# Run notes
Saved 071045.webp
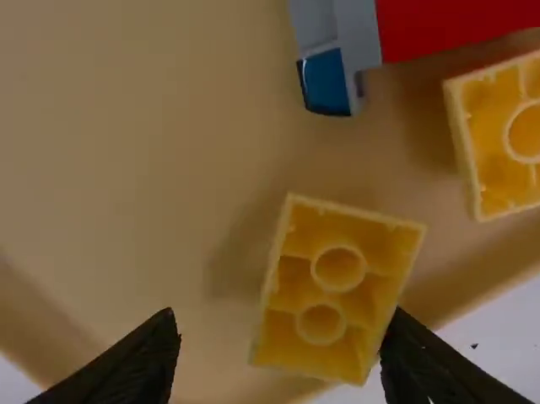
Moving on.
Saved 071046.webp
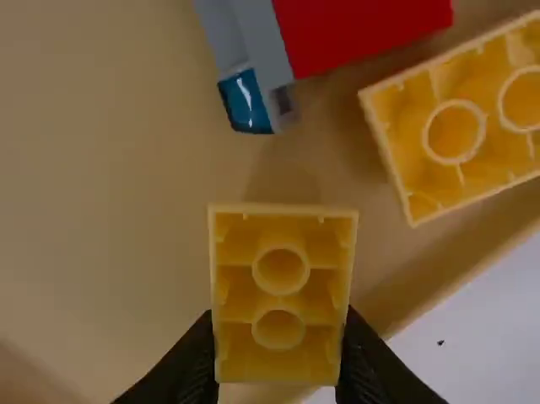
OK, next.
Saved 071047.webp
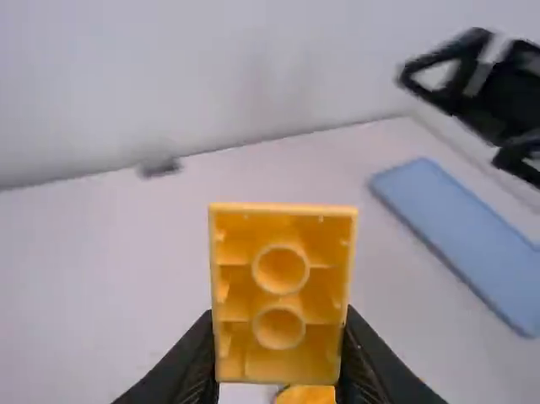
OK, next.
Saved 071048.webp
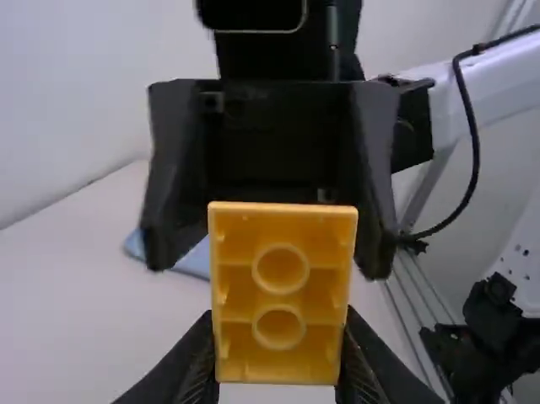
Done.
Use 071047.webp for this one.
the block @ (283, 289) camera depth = 3.0 inches.
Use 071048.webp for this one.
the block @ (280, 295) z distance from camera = 3.0 inches.
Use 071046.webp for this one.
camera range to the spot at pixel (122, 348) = 4.3 inches.
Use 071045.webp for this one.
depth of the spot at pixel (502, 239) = 3.8 inches.
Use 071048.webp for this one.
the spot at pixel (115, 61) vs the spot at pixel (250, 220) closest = The spot at pixel (250, 220).
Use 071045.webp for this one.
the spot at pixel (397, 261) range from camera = 3.0 inches.
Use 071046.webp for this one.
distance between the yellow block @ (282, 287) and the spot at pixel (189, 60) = 2.4 inches.
